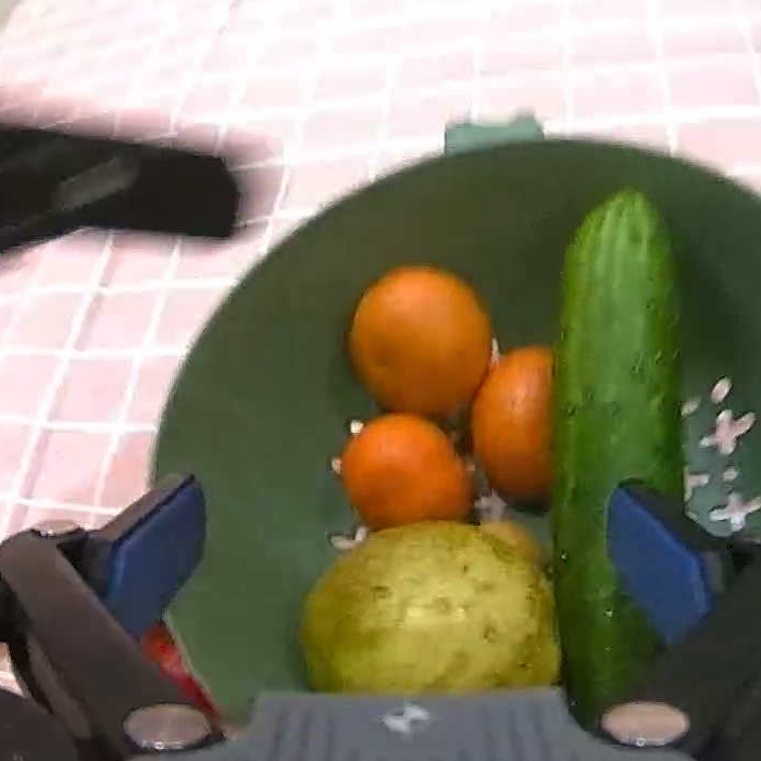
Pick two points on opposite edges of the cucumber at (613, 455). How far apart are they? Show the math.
Actual span ≈ 3.6 cm
Opposite edges: (553, 455), (683, 457)
Span in pixels = sqrt((683 - 553)^2 + (457 - 455)^2) = 130 px
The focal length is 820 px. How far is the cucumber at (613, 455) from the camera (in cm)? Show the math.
Depth = focal length * actual span / span in pixels = 820 * 3.6 / 130 = 22.7 cm
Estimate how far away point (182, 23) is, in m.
0.540
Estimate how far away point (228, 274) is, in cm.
37.0
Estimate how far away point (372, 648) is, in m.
0.184
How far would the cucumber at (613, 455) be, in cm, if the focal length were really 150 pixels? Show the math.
Depth = focal length * actual span / span in pixels = 150 * 3.6 / 130 = 4.2 cm
